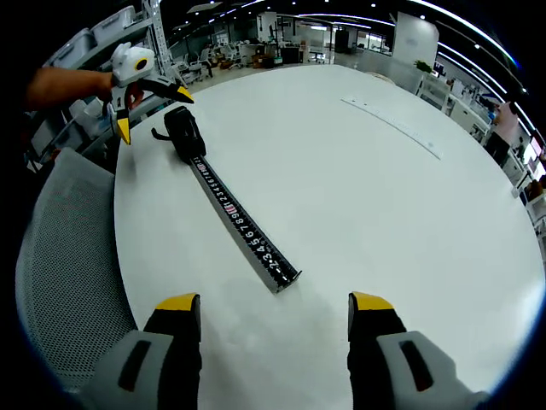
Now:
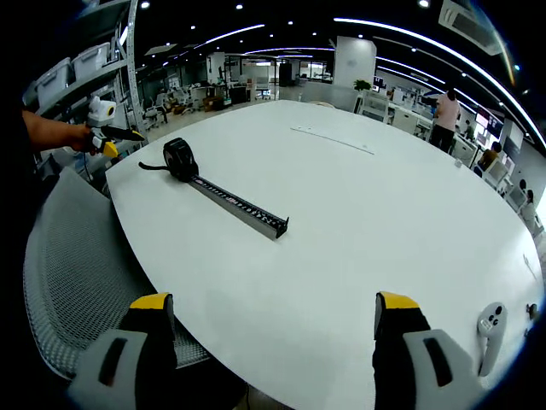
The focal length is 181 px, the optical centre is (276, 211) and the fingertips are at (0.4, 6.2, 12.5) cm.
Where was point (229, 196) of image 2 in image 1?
[222, 190]
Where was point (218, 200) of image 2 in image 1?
[210, 194]
